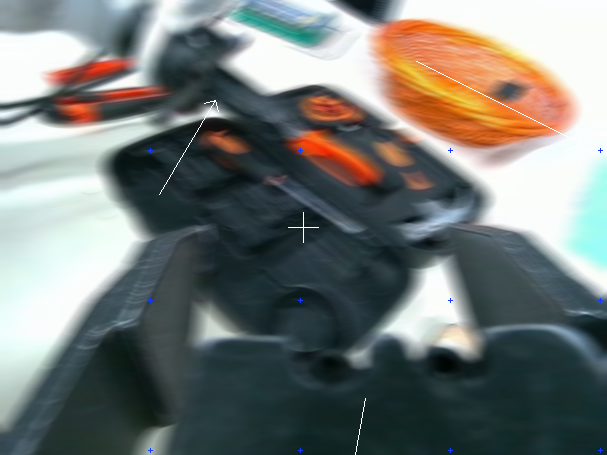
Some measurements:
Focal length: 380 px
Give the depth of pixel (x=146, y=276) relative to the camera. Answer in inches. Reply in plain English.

It's roughly 2.7 in from the lens.

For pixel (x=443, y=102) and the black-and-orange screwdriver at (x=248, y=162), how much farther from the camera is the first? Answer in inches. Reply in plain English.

Pixel (x=443, y=102) is 3.4 in farther back.

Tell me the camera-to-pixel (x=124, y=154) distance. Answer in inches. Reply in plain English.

Approximately 11.5 in.

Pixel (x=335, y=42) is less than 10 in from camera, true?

No.

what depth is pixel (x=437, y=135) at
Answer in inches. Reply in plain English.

18.6 in.

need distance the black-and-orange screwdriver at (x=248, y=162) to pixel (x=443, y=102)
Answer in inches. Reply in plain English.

approx 9.2 in

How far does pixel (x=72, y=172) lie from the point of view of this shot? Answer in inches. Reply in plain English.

It's roughly 12.0 in from the lens.

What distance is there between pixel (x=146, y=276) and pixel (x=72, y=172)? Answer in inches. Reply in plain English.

About 11.3 in apart.

